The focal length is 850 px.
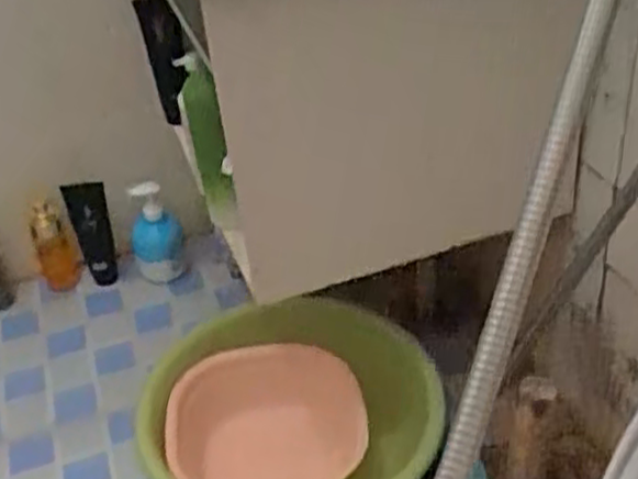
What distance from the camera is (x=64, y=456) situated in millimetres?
1314

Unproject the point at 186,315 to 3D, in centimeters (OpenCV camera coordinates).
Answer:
(-23.4, 13.4, 149.0)

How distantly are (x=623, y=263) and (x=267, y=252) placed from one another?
0.50 metres

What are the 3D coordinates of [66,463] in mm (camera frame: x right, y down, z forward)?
(-386, 342, 1297)

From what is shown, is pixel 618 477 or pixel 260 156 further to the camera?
pixel 260 156

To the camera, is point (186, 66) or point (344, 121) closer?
point (344, 121)

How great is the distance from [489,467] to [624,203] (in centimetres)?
41.5

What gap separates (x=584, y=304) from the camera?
1.18m

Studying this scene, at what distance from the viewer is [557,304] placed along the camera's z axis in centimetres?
120.9

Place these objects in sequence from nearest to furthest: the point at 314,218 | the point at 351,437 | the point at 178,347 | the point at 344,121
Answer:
the point at 344,121, the point at 314,218, the point at 351,437, the point at 178,347

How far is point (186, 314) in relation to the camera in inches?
58.76

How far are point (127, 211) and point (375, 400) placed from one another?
577 millimetres

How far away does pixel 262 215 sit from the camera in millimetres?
1252

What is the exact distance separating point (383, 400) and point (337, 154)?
581mm

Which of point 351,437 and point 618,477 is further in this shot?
point 351,437

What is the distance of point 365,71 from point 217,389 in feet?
2.66

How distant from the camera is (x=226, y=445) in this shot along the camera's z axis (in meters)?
1.36

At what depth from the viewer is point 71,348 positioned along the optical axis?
1516 millimetres

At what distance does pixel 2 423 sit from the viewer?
1.37 metres

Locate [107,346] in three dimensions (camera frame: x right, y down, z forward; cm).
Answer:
(-37.5, 18.9, 149.8)

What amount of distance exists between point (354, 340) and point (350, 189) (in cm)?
43.0

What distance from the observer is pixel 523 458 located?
1157 millimetres

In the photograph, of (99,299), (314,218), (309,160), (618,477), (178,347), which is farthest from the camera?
(99,299)
